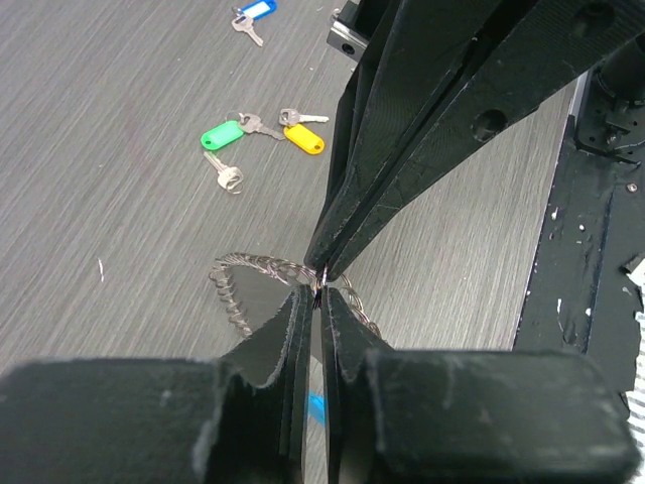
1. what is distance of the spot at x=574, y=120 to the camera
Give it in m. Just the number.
0.438
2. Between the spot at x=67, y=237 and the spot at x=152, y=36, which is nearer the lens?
spot at x=67, y=237
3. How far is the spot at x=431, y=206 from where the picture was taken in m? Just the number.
0.394
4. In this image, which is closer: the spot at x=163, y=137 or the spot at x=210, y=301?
spot at x=210, y=301
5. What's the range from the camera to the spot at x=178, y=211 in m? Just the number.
0.384
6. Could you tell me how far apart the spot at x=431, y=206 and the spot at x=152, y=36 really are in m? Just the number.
0.377
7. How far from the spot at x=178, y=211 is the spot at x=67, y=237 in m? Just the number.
0.106
